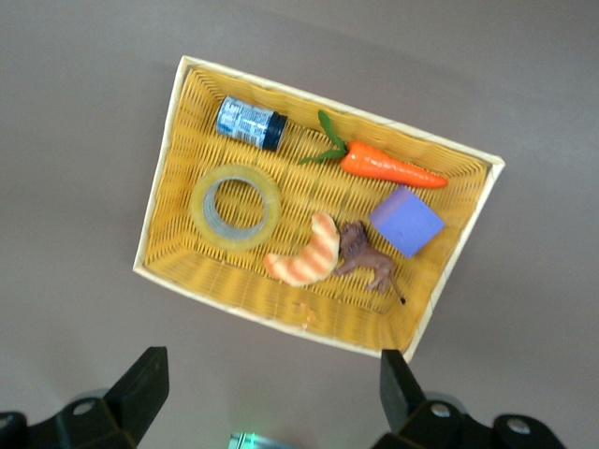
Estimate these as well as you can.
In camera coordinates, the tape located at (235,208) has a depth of 50.6 cm.
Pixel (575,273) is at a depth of 50.9 cm.
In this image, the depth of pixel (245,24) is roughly 45.1 cm.
